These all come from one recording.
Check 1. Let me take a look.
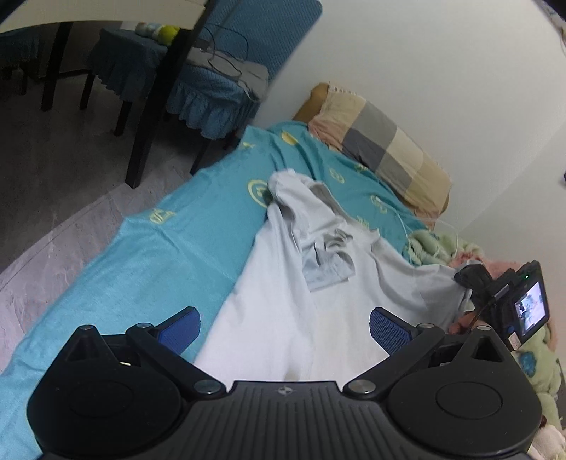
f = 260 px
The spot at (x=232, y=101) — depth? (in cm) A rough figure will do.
roughly 85 centimetres
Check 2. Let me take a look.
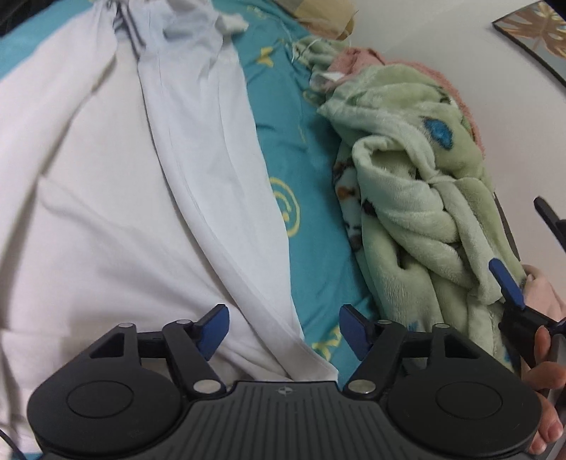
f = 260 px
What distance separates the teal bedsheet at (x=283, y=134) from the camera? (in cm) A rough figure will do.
roughly 36 centimetres
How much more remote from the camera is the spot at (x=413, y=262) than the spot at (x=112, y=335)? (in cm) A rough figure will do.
roughly 26 centimetres
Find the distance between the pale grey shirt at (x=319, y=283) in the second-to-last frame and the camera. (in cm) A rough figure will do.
roughly 38 centimetres
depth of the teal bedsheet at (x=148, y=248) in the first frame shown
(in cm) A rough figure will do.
roughly 29 centimetres
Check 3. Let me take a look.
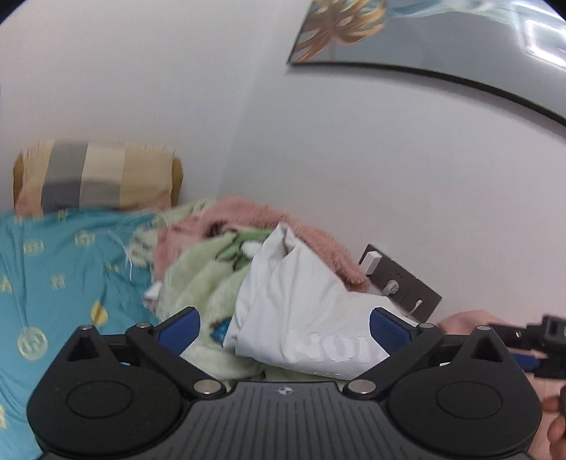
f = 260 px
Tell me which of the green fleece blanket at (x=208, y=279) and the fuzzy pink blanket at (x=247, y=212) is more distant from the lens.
the fuzzy pink blanket
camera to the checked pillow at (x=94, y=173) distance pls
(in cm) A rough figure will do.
roughly 82 centimetres
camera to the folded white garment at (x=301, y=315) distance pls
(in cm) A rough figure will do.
roughly 33 centimetres
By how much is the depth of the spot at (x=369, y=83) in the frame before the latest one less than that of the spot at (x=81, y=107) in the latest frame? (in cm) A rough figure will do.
41 centimetres
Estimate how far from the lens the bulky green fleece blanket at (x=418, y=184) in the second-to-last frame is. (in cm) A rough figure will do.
roughly 30 centimetres
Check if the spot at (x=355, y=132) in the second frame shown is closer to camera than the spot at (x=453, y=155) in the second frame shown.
no
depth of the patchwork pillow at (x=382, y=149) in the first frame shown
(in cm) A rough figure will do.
roughly 95 centimetres
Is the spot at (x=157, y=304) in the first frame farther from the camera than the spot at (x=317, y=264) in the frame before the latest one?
no
